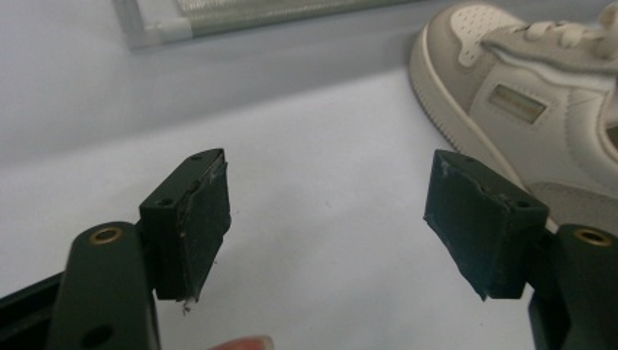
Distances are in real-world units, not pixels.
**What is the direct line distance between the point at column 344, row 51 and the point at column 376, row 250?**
12.9 cm

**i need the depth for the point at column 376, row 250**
14.2 cm

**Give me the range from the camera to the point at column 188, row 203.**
7.5 cm

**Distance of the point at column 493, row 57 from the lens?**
14.8 cm

